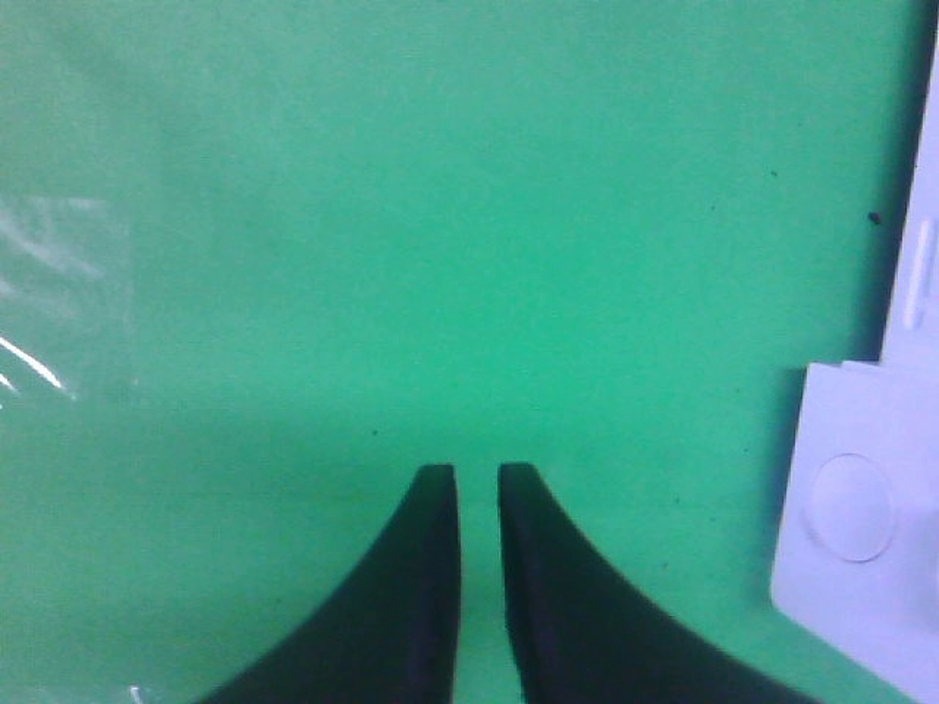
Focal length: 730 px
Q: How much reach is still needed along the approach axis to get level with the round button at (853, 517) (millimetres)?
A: about 91 mm
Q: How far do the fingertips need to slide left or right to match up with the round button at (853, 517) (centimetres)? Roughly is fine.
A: 12 cm to the right
